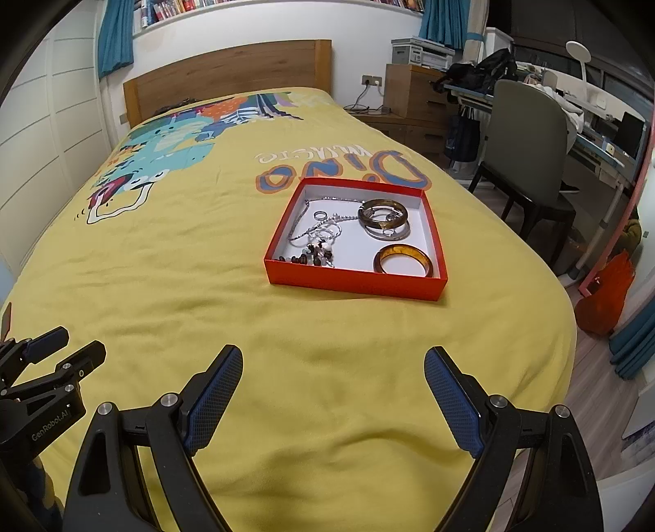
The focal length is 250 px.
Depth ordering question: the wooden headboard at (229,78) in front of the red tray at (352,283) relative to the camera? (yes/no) no
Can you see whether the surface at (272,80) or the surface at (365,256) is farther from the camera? the surface at (272,80)
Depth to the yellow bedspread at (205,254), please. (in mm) around 316 mm
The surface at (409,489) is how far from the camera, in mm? around 126 mm
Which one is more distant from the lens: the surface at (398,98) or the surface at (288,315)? the surface at (398,98)
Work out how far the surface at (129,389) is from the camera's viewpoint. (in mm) around 181 mm
